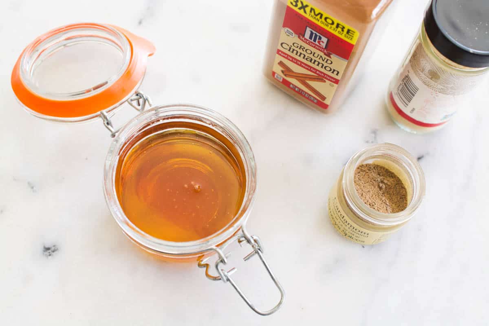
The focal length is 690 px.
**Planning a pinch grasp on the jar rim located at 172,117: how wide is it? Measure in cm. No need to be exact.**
About 9 centimetres.

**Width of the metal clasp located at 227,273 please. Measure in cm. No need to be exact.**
About 3 centimetres.

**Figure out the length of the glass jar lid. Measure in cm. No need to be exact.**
About 10 centimetres.

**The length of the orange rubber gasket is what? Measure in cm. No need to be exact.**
About 9 centimetres.

